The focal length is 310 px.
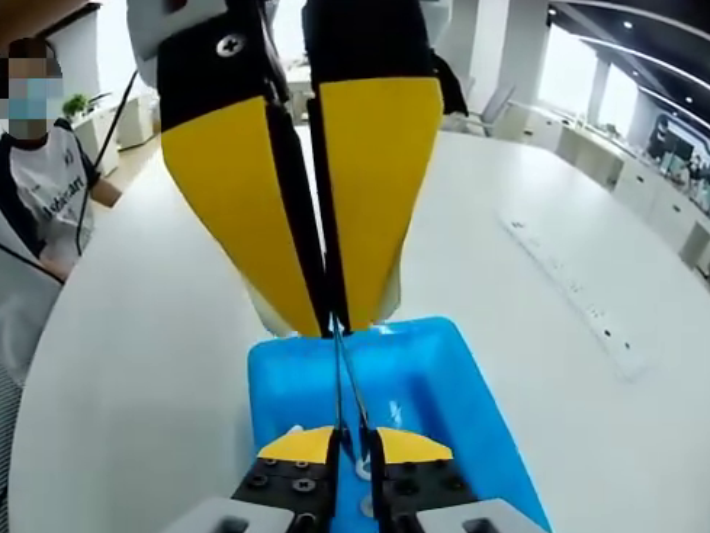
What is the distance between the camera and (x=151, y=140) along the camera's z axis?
345.8 centimetres

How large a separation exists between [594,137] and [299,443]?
3.466 m

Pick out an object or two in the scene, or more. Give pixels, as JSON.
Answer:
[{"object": "thin tweezers", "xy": [337, 371]}]

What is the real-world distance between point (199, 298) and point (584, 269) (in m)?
0.456

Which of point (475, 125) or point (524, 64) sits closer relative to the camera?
point (475, 125)

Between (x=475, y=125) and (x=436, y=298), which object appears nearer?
(x=436, y=298)

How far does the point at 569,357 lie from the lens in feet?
0.726

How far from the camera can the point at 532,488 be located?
0.098 meters

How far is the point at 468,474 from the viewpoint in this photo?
0.473 ft

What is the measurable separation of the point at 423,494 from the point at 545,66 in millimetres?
5007

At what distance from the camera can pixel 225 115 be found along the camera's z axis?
0.044m

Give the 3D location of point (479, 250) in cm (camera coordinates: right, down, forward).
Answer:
(14.4, -2.0, 33.6)

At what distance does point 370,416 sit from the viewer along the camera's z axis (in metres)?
0.179

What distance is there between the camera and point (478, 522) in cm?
4.8

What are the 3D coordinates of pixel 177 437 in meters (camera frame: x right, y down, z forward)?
(-0.116, 0.108, 0.152)

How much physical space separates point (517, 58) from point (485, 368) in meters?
4.509

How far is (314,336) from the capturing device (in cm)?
6.1

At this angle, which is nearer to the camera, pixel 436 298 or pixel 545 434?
pixel 545 434
